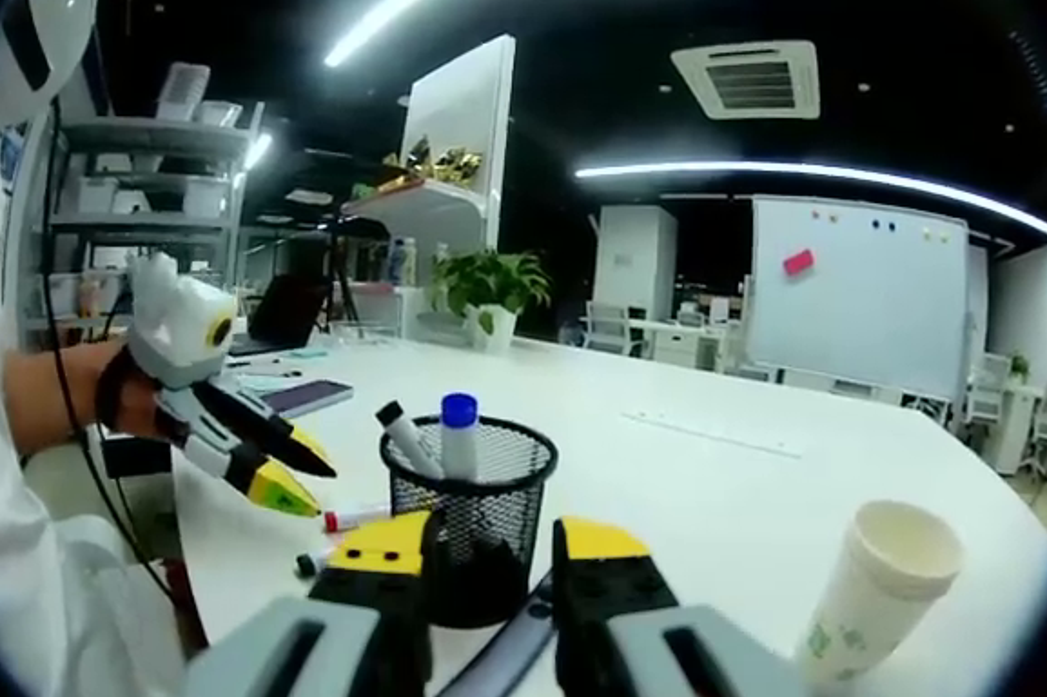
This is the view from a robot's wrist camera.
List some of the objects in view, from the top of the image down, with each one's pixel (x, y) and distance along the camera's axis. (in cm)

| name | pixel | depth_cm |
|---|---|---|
| red whiteboard eraser | [801, 262] | 97.3 |
| green potted plant | [487, 289] | 106.6 |
| black laptop | [285, 316] | 96.1 |
| white office chair | [606, 329] | 351.6 |
| dark smartphone | [309, 396] | 48.9 |
| marker pen | [458, 411] | 13.9 |
| marker pen | [392, 418] | 17.8 |
| marker pen | [334, 521] | 22.8 |
| black mesh pen holder | [479, 561] | 15.5 |
| marker pen | [307, 565] | 17.6 |

